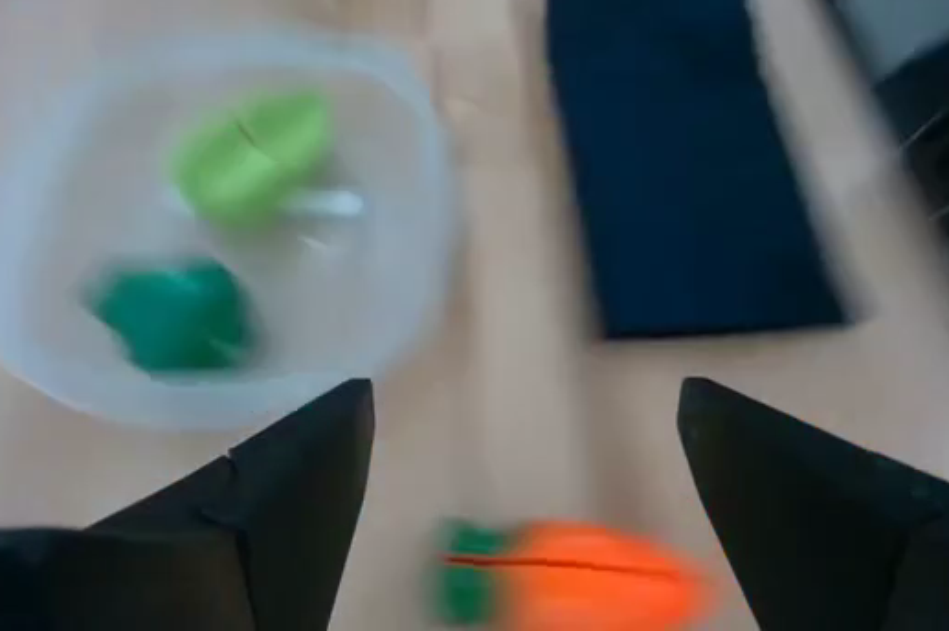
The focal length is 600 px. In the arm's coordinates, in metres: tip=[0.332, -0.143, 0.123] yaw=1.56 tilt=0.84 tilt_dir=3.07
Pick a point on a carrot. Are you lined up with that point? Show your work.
Carrot: pixel (575, 571)
Spot straight below the gripper: (485, 519)
Gap right in the image ≈ 0.026 m
Gap up in the image ≈ -0.021 m
Image right, in the arm's axes = (cos(yaw), sin(yaw)) = (cos(1.56), sin(1.56)) = (0.011, 1.000)
Image up, in the arm's axes = (-sin(yaw), cos(yaw)) = (-1.000, 0.011)
Move = gap right × image right + gap up × image up = 0.026 × (0.011, 1.000) + (-0.021) × (-1.000, 0.011) = (0.021, 0.026) m
New position = tip + move = (0.332, -0.143) + (0.021, 0.026) = (0.353, -0.117) m
Length of the move = √(0.021² + 0.026²) = 0.033 m
Lined up (within 0.02 m)? 0.033 ≥ 0.02, so no
